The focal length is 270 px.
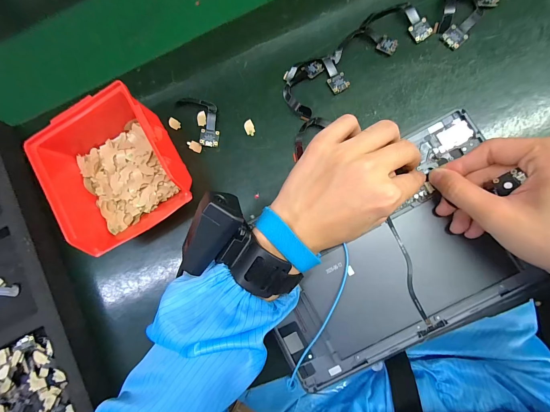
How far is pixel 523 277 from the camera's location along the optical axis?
0.24m

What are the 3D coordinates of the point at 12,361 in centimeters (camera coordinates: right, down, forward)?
(-29.0, 17.2, 30.0)

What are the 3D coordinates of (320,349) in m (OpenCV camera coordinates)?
(0.043, 0.136, 0.256)

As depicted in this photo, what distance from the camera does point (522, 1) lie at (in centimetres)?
28.0

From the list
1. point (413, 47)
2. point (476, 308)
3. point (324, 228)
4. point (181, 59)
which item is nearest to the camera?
point (324, 228)

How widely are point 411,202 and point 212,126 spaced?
0.741 feet

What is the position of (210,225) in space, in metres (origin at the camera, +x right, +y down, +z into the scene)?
(-0.049, 0.014, 0.206)

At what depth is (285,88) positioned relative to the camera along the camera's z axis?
304 mm

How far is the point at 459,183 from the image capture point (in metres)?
0.22

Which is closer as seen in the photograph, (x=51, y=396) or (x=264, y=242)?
(x=264, y=242)

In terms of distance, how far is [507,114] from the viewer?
0.27 metres

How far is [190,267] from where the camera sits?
0.753ft

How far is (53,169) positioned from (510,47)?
486 millimetres

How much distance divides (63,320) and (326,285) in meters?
0.28

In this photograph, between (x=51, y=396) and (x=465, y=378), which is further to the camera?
(x=465, y=378)

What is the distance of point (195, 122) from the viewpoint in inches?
12.42

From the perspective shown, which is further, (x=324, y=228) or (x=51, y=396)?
(x=51, y=396)

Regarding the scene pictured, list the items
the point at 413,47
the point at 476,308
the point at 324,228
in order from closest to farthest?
1. the point at 324,228
2. the point at 476,308
3. the point at 413,47

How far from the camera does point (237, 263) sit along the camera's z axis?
223 millimetres

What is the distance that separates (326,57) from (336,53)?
0.038 feet

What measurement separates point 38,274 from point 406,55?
1.519 feet

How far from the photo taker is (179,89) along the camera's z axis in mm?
319

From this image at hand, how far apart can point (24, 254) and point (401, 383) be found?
0.47m
